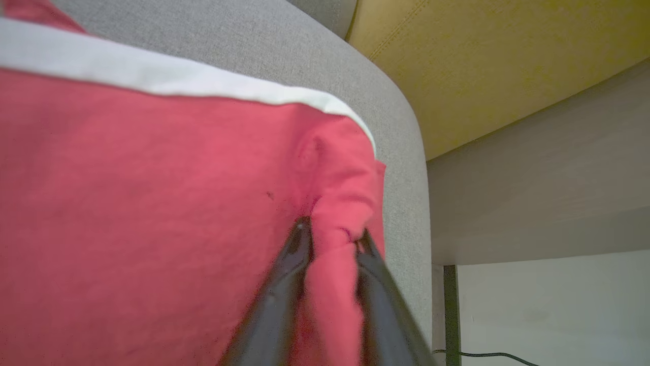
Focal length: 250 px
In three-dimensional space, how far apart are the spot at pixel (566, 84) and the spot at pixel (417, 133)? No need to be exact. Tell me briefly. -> Around 0.25m.
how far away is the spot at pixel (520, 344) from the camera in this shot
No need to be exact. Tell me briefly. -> It's roughly 0.57m from the lens.
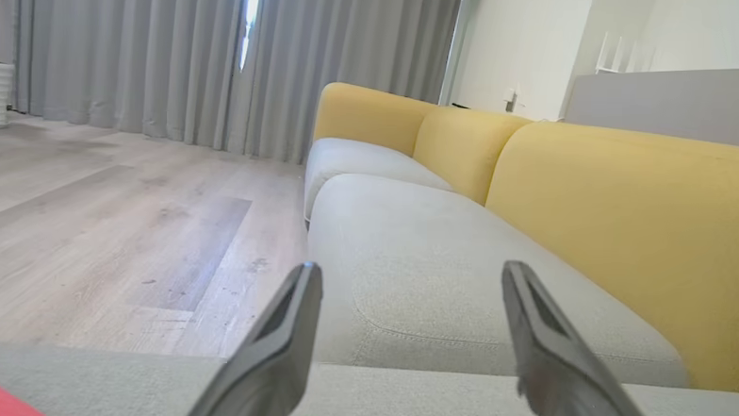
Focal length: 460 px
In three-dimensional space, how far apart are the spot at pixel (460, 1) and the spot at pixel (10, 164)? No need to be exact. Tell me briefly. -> Around 2.98m.
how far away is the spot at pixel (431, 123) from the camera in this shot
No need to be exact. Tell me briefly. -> It's roughly 2.58m from the lens.
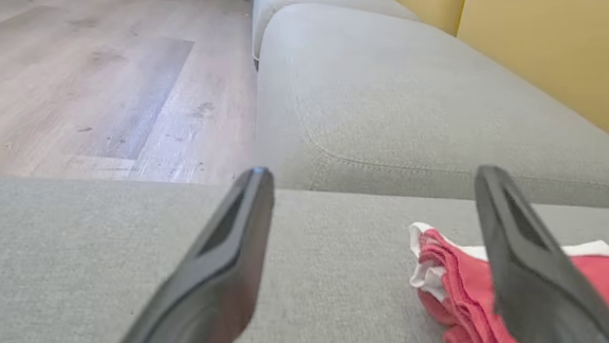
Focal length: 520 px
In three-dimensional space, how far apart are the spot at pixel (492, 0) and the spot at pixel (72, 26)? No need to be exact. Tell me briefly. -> Around 1.69m.
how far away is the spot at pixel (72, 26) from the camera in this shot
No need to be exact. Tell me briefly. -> It's roughly 2.21m from the lens.
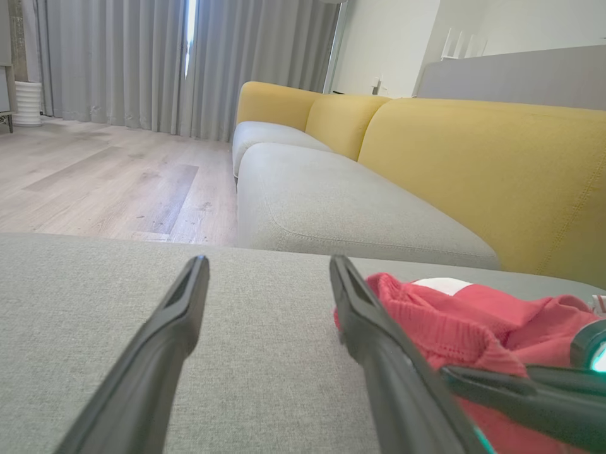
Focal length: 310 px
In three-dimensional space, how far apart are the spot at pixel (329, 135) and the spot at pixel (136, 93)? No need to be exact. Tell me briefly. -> Around 2.28m.
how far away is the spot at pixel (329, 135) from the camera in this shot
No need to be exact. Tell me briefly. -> It's roughly 2.10m from the lens.
